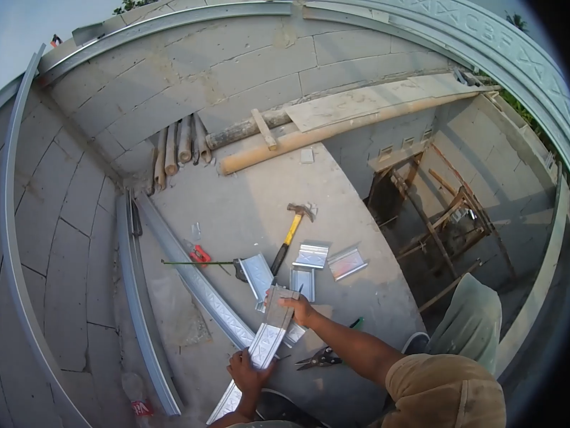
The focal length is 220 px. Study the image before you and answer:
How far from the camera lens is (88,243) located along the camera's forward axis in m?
0.662

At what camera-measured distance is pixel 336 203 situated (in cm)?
78.3

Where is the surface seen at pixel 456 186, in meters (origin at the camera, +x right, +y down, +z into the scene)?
(1.827, -0.267, 1.762)

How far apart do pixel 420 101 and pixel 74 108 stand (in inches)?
70.86

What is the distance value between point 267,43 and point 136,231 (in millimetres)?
1120

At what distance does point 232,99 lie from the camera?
999mm

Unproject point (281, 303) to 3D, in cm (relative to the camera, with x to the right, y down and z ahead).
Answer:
(-0.4, 21.7, 49.9)

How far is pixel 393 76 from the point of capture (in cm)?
122.3

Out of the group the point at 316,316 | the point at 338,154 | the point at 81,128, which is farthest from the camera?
the point at 338,154

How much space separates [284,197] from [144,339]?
2.554ft

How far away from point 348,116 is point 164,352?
4.080ft

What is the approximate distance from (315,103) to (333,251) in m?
0.721

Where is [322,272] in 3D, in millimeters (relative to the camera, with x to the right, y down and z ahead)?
(122, 185, 674)

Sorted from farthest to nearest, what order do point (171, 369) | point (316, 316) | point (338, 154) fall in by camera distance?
point (338, 154) → point (171, 369) → point (316, 316)

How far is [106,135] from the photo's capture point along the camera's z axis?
808 mm

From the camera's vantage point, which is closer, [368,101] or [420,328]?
[420,328]

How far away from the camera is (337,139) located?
155.3 centimetres

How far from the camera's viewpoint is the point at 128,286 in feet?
2.221

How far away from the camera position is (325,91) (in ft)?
3.772

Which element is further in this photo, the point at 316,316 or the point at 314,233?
the point at 314,233

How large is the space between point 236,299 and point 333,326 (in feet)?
1.150

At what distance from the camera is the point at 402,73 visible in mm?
1240

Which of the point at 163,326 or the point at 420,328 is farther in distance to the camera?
the point at 163,326
